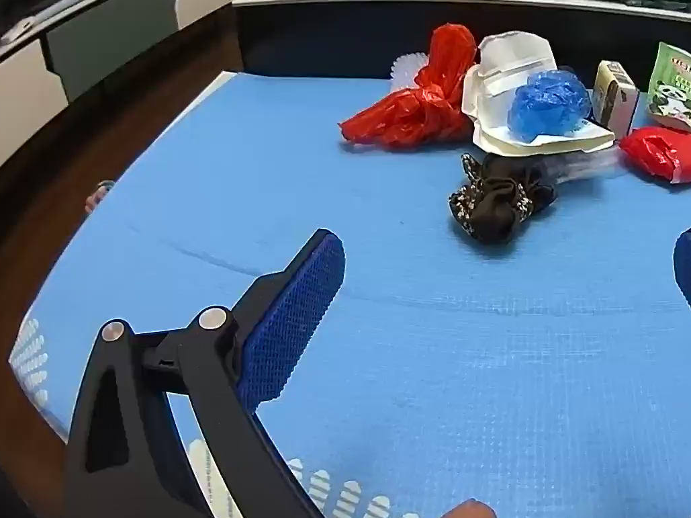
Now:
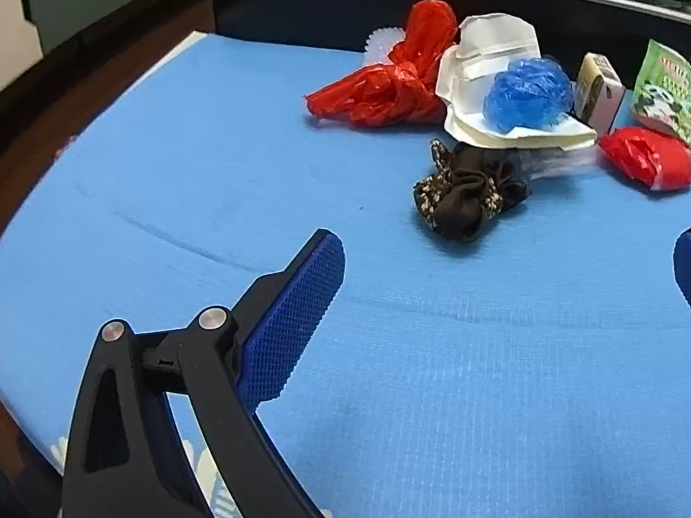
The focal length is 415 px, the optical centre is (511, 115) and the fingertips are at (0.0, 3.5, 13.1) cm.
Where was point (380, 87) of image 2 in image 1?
[409, 109]
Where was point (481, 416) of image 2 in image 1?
[526, 400]
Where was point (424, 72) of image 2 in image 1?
[449, 93]
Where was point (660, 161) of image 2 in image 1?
[678, 156]
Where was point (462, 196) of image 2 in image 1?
[496, 201]
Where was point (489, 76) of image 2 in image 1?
[510, 91]
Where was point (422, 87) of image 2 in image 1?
[449, 107]
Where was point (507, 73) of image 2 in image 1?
[527, 87]
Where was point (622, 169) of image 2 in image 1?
[642, 166]
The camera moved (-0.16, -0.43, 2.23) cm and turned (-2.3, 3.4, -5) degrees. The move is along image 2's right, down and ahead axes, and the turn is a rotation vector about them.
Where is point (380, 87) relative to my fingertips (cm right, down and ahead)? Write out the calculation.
Match in image 1: (409, 109)
Lens distortion: small
Corrected for the turn = (409, 109) rotated by (2.3, -3.4, 5) degrees = (384, 82)
Shift in y = 82 − 87 = -5 px, too small to triangulate
Depth ≈ 31.2 cm
Right of the camera ≈ -10.2 cm
Down from the camera ≈ -2.2 cm
Offset = (right, down, depth) − fingertips = (-10.2, -2.2, 31.2) − (0.0, 3.5, 13.1) = (-10.2, -5.7, 18.1) cm
Would the fingertips close on that exact spot? no
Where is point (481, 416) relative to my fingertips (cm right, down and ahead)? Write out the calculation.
Match in image 1: (526, 400)
Lens distortion: too large to triangulate
Depth ≈ 15.5 cm
Right of the camera ≈ -1.4 cm
Down from the camera ≈ 14.0 cm
Offset = (right, down, depth) − fingertips = (-1.4, 14.0, 15.5) − (0.0, 3.5, 13.1) = (-1.4, 10.5, 2.4) cm
Would the fingertips close on that exact spot? no
